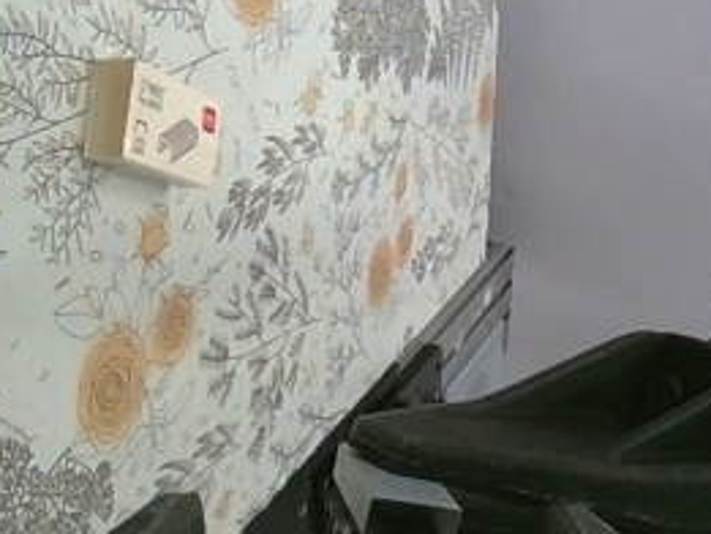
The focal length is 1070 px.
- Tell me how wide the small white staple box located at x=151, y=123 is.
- 3.1 centimeters
